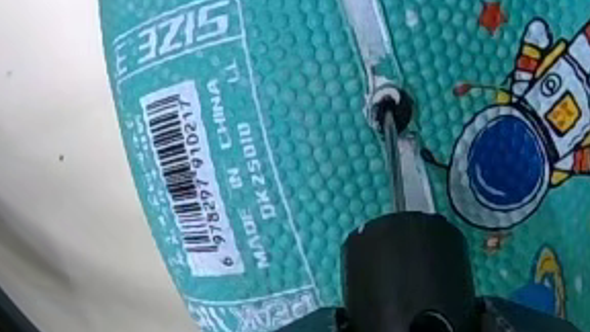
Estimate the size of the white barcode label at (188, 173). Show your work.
Physical span: about 3.2 cm
Edges: (166, 89), (215, 275)
Span in the image = sqrt((215 - 166)^2 + (275 - 89)^2) = 192 px
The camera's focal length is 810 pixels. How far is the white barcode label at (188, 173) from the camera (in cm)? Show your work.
Distance from the camera = focal length * physical span / span in the image = 810 * 3.2 / 192 = 13.5 cm
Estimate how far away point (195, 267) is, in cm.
13.7
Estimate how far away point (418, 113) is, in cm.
11.9
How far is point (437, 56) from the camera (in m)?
0.119
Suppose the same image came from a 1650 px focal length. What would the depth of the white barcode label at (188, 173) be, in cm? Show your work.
Distance from the camera = focal length * physical span / span in the image = 1650 * 3.2 / 192 = 27.5 cm
